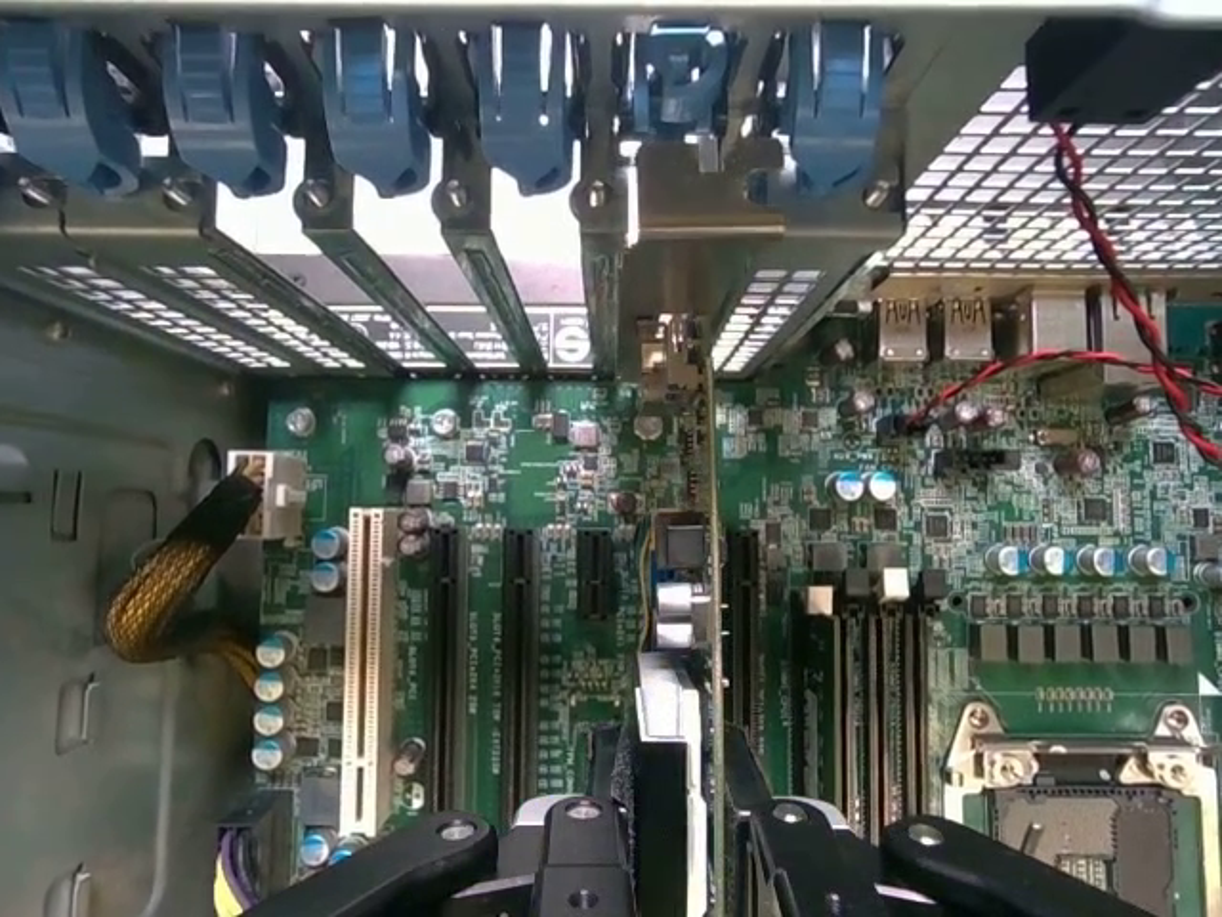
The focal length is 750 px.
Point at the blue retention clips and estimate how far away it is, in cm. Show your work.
Pixel: (373, 98)
Endpoints: (325, 116), (419, 100)
Size in the image = sqrt((419 - 325)^2 + (116 - 100)^2) = 95 px
Physical size ≈ 1.2 cm
Depth = focal length * physical size / size in the image = 750 * 1.2 / 95 = 9.5 cm
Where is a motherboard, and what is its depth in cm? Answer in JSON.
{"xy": [1070, 480], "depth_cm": 21.6}
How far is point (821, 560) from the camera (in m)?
0.212
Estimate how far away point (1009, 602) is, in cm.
21.3
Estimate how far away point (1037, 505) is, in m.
0.216
